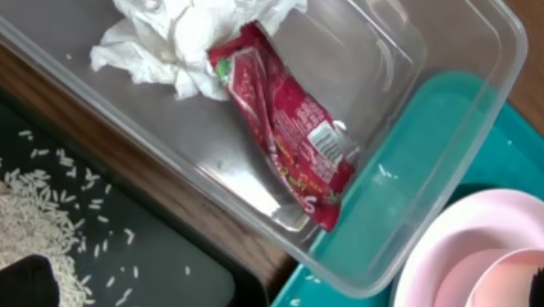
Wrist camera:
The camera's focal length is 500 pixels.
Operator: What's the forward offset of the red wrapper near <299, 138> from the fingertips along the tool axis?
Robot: The red wrapper near <299, 138> is 20.6 cm ahead.
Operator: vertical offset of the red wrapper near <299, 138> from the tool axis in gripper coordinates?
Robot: Go 8.4 cm down.
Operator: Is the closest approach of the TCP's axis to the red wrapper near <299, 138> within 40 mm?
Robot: no
